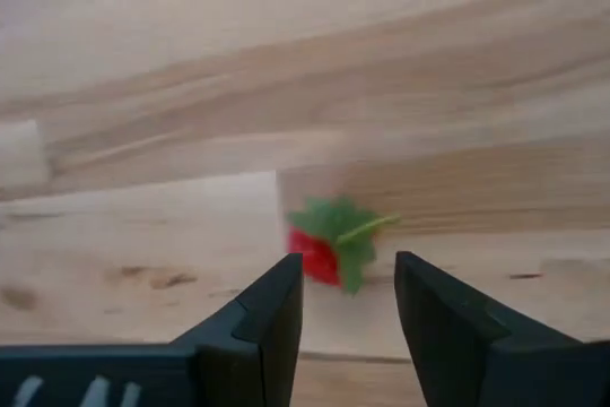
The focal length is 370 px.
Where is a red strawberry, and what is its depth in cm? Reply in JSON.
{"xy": [317, 254], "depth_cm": 15.7}
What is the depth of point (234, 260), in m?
0.182
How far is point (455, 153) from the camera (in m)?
0.139
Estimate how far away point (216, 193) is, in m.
0.177
